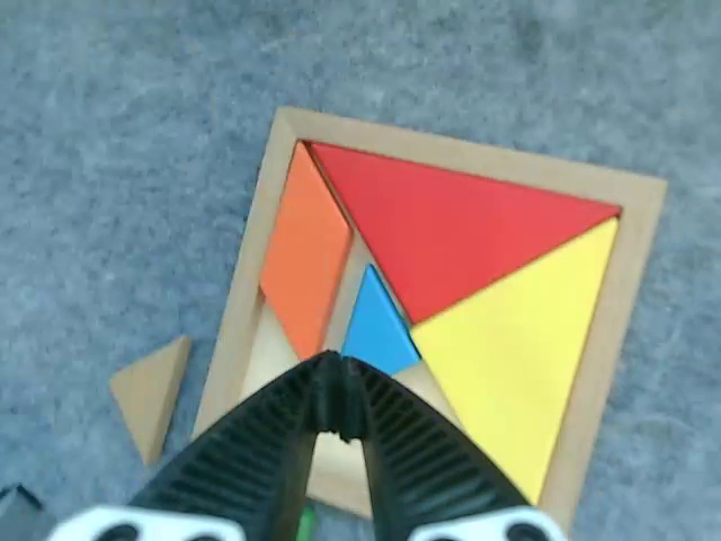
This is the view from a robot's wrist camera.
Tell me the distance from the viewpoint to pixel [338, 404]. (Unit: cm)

11.4 centimeters

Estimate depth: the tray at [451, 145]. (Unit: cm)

15.4 centimeters

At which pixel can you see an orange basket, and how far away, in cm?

orange basket not visible

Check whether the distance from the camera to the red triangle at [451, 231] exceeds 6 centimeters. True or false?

true

